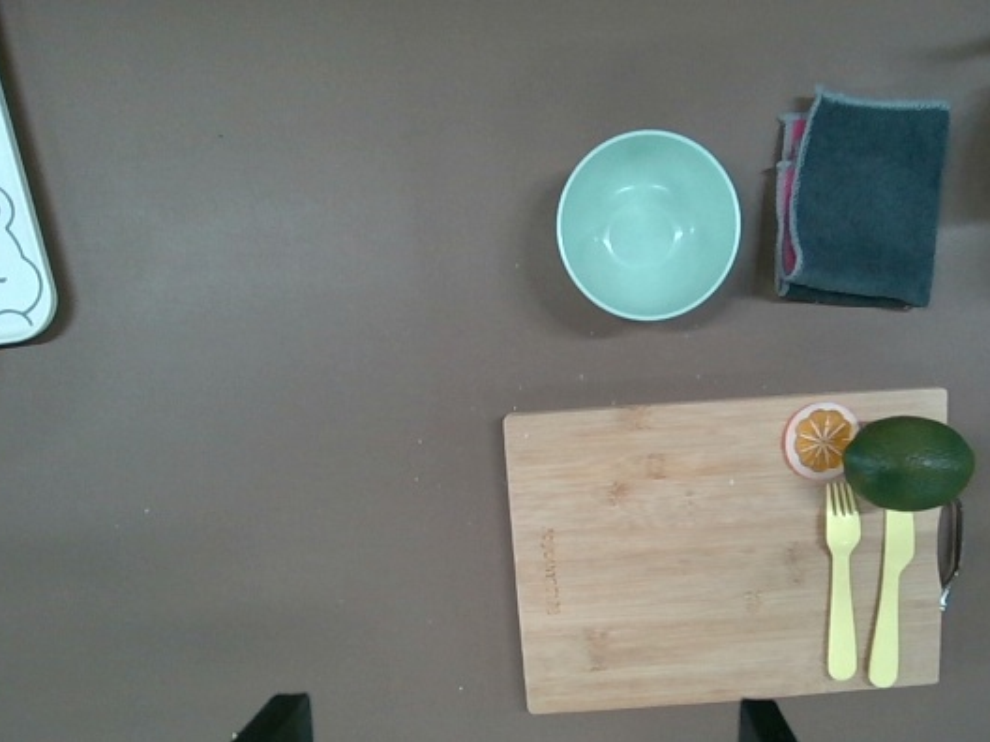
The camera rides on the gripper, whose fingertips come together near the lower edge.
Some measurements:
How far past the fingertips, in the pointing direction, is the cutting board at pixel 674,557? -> Approx. 38.5 cm.
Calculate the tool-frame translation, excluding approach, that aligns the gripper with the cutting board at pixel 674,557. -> Move the gripper 8.6 cm right and 6.5 cm down.
